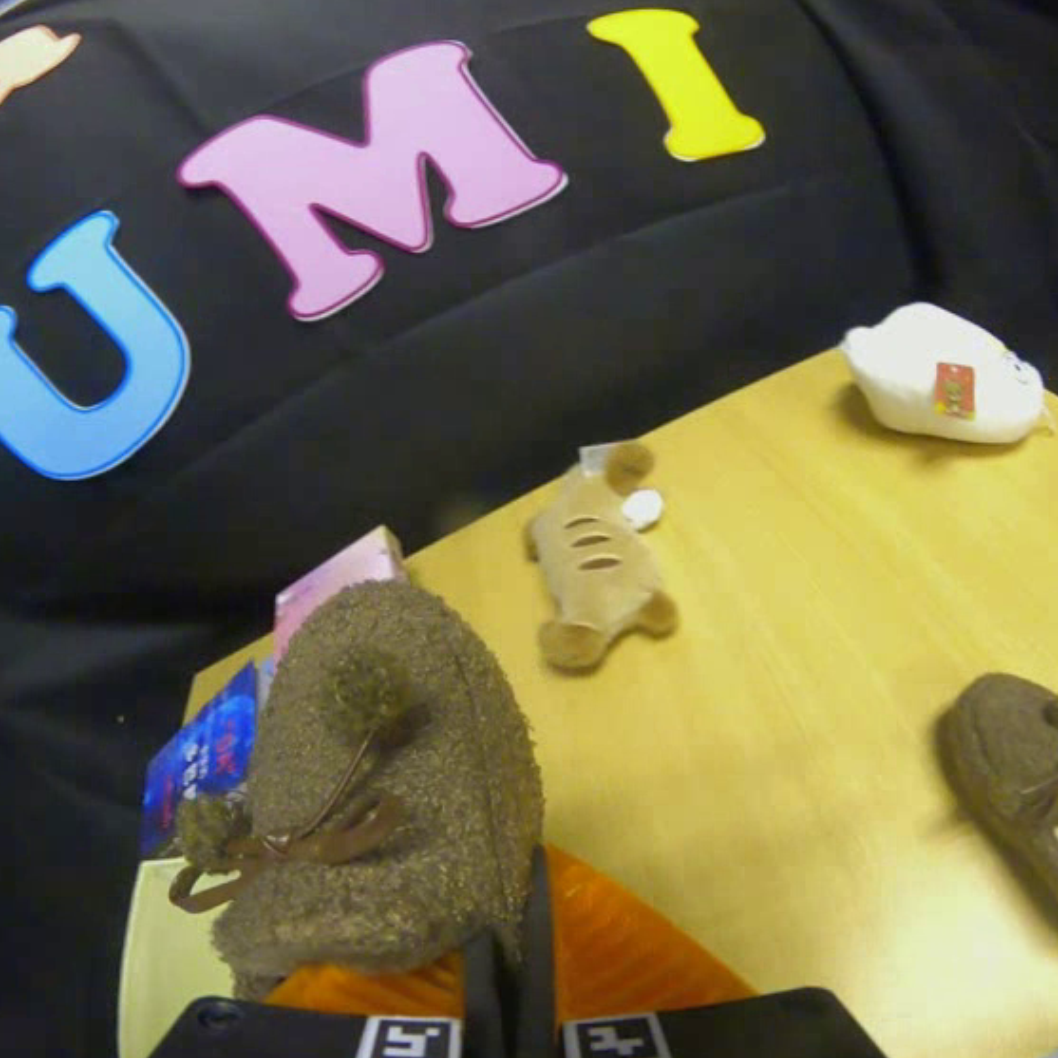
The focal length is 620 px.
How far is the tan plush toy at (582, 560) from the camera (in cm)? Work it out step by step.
Physical span ≈ 10.1 cm
Opposite edges: (538, 568), (650, 550)
Apparent span = √((650 - 538)² + (568 - 550)²) = 113 px
Depth = focal length × physical span / apparent span = 620 × 10.1 / 113 = 55.4 cm
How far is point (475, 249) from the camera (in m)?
0.590
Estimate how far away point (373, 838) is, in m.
0.112
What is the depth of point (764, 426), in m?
0.622
